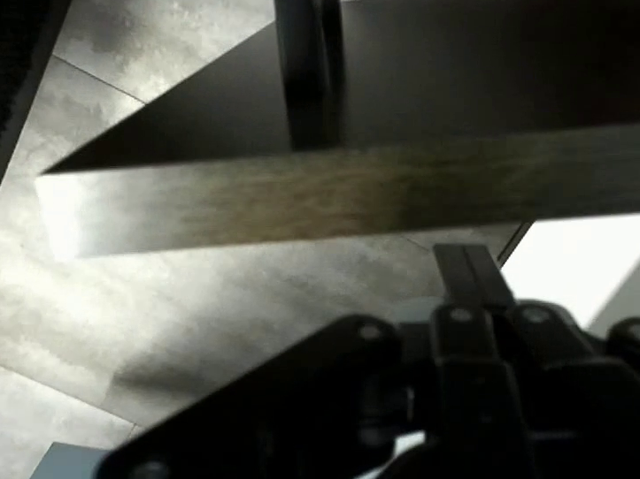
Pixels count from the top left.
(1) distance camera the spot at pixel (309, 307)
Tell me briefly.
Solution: Roughly 36.3 inches.
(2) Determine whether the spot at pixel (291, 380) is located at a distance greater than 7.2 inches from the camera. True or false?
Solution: False
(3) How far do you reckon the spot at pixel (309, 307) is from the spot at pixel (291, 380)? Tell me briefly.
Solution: About 32.2 inches, straight-line.
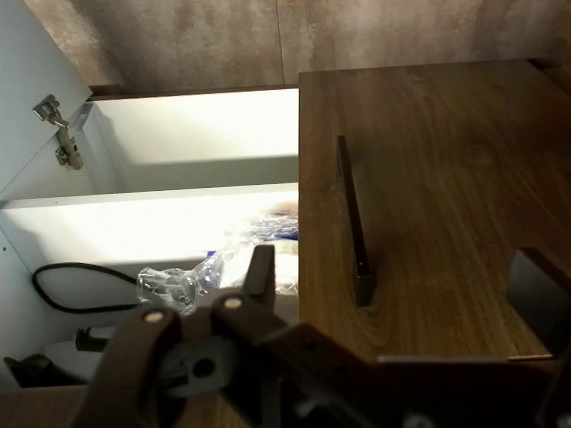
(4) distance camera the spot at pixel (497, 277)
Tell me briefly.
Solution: Roughly 13.6 inches.
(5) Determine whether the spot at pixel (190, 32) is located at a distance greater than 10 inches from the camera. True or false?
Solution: True
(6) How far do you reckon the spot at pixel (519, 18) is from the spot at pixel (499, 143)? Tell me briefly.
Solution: About 16.7 inches, straight-line.
